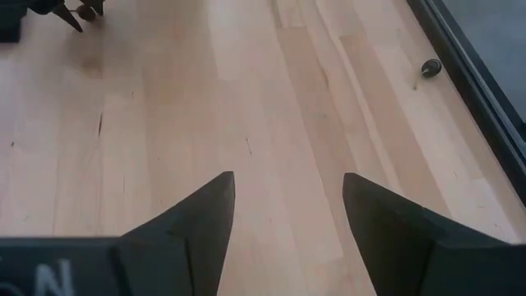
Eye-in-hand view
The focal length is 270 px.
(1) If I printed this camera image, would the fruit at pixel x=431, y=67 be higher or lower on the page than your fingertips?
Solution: In the camera image, the fruit at pixel x=431, y=67 appears higher than the fingertips.
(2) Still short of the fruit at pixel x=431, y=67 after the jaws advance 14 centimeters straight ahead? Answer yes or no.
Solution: Yes
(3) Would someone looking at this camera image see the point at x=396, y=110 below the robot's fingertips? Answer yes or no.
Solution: No.
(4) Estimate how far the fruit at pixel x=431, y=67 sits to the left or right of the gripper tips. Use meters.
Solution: Best guess: 0.227 meters to the right.
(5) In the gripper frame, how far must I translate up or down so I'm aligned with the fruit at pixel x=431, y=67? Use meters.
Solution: It's 0.030 meters up.
